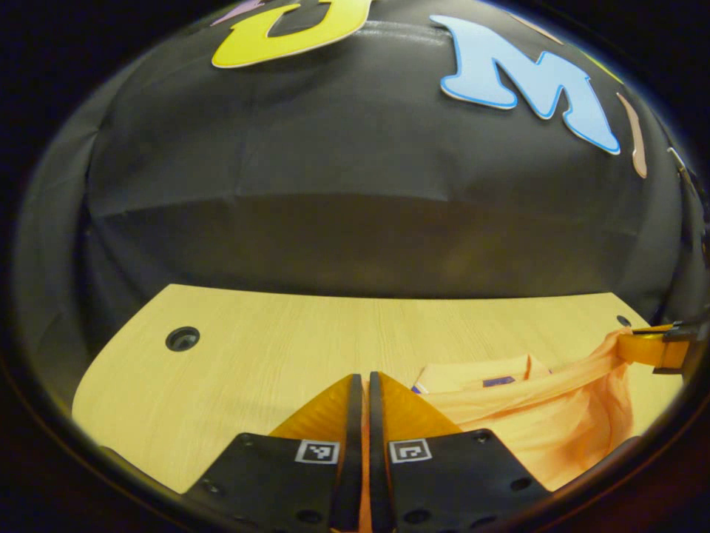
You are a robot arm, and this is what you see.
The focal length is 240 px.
How far are point column 297, row 346 and the wooden table at column 261, row 370 from each other? -> The 3D distance between point column 297, row 346 and the wooden table at column 261, row 370 comes to 5.9 cm.
please estimate depth for the wooden table at column 261, row 370 -> From the viewpoint of this photo, the wooden table at column 261, row 370 is 23.4 cm away.
Quick one: point column 389, row 209 or point column 302, row 383, which is farther out from the camera? -> Of point column 302, row 383 and point column 389, row 209, the one sitting further away is point column 389, row 209.
